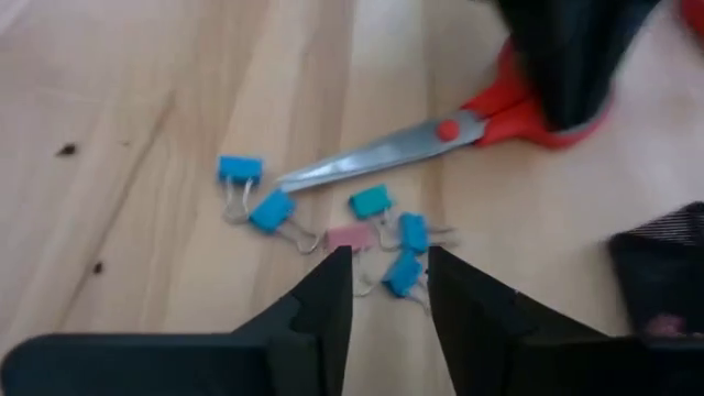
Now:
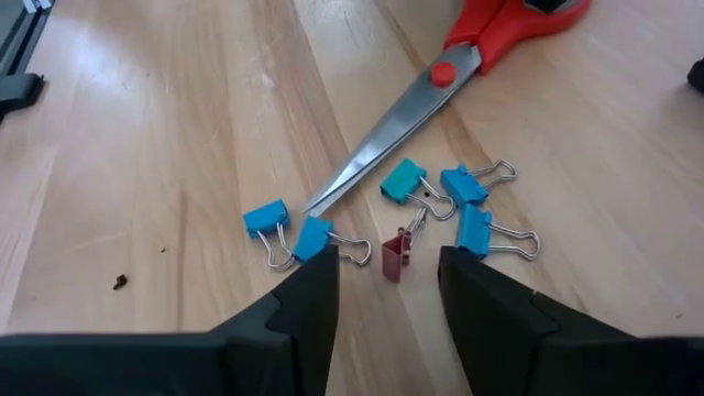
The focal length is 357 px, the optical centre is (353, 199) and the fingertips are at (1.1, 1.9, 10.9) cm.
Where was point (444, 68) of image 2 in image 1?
[451, 126]
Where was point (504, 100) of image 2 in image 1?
[481, 177]
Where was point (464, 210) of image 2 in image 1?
[405, 254]
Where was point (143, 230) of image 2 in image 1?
[114, 109]
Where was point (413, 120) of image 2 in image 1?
[404, 154]
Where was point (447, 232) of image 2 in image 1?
[382, 261]
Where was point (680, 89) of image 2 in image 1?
[601, 245]
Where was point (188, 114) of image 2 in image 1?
[212, 27]
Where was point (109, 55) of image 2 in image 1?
out of view
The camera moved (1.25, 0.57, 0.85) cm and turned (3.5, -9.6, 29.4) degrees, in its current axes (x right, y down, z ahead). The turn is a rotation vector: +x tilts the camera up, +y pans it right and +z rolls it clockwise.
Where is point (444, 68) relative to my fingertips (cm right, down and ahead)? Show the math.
Match in image 1: (451, 126)
Lens distortion: small
Corrected for the turn = (451, 126) rotated by (-3.5, 9.6, -29.4) degrees = (468, 89)
Parallax in x = 468 - 444 = 24 px
Pixels from centre = 468 - 353 = 115 px
Depth = (focal length * move right - pixels from centre * move ahead) / parallax = (357 * 1.25 - 115 * 0.85) / 24 = (446.25 - 97.75) / 24 = 348.5 / 24 = 14.5 cm
Right of the camera = (x - centre x) * depth / focal length = (444 - 353) * 14.5 / 357 = 3.7 cm
Down from the camera = (y - centre y) * depth / focal length = (68 - 199) * 14.5 / 357 = -5.3 cm
Offset = (right, down, depth) - fingertips = (3.7, -5.3, 14.5) - (1.1, 1.9, 10.9) = (2.6, -7.2, 3.6) cm
If I closed now, would that point be between the fingertips? no
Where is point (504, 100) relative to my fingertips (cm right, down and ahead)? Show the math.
Match in image 1: (481, 177)
Lens distortion: small
Corrected for the turn = (481, 177) rotated by (-3.5, 9.6, -29.4) degrees = (525, 118)
Parallax in x = 525 - 504 = 21 px
Pixels from centre = 525 - 353 = 172 px
Depth = (focal length * move right - pixels from centre * move ahead) / parallax = (357 * 1.25 - 172 * 0.85) / 21 = (446.25 - 146.2) / 21 = 300.05 / 21 = 14.3 cm
Right of the camera = (x - centre x) * depth / focal length = (504 - 353) * 14.3 / 357 = 6.0 cm
Down from the camera = (y - centre y) * depth / focal length = (100 - 199) * 14.3 / 357 = -4.0 cm
Offset = (right, down, depth) - fingertips = (6.0, -4.0, 14.3) - (1.1, 1.9, 10.9) = (4.9, -5.9, 3.4) cm
If I closed now, would that point be between the fingertips? no
